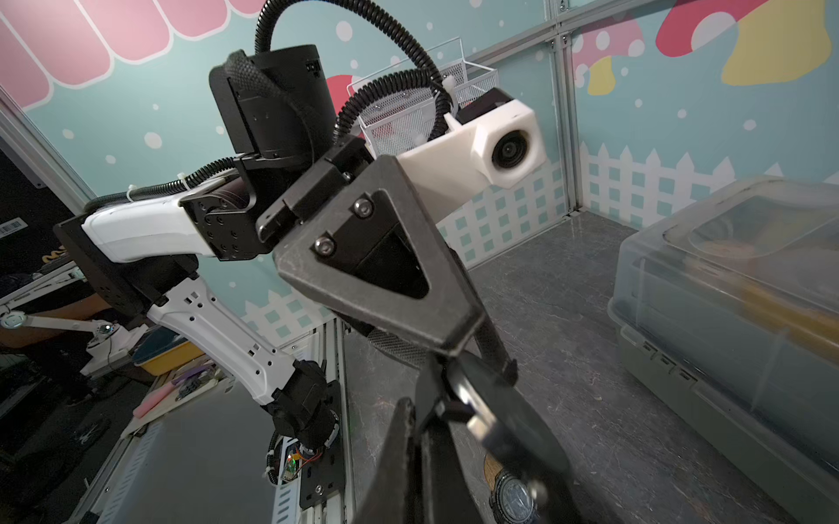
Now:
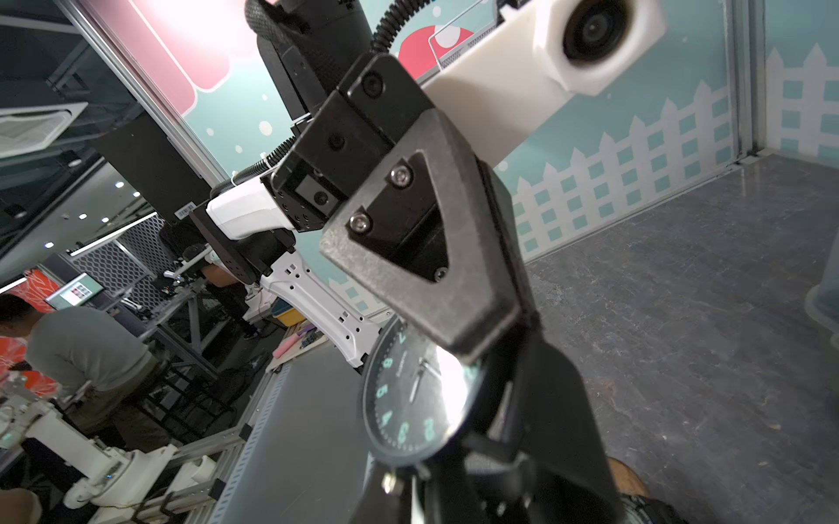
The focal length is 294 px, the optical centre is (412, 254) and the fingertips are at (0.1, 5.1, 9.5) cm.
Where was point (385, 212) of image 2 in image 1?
[348, 238]
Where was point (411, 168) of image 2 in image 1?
[373, 203]
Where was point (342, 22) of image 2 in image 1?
[310, 87]
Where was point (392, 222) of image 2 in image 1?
[352, 247]
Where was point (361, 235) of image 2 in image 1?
[325, 257]
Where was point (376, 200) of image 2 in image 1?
[342, 228]
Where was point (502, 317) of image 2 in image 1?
[475, 320]
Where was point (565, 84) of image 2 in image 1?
[491, 180]
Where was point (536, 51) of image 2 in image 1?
[473, 154]
